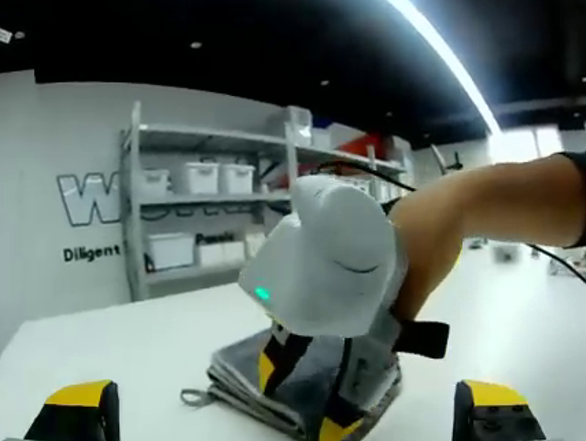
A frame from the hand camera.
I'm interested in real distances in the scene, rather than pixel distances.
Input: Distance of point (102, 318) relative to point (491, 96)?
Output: 5.39 m
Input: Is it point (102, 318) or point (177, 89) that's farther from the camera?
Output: Point (177, 89)
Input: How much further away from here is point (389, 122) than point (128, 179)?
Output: 2.52 m
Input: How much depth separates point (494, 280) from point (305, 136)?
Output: 2.42 m
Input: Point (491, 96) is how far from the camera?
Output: 3.65 m
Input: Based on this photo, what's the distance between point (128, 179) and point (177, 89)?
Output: 1.17 m
